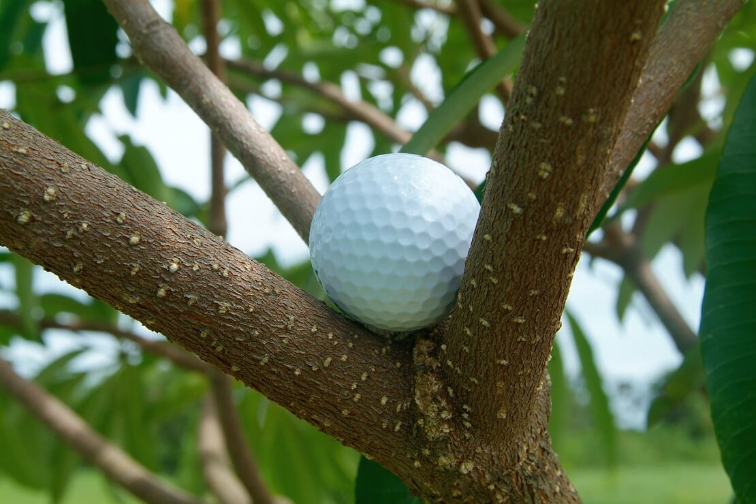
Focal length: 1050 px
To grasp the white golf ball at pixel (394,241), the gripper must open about 4 centimetres.
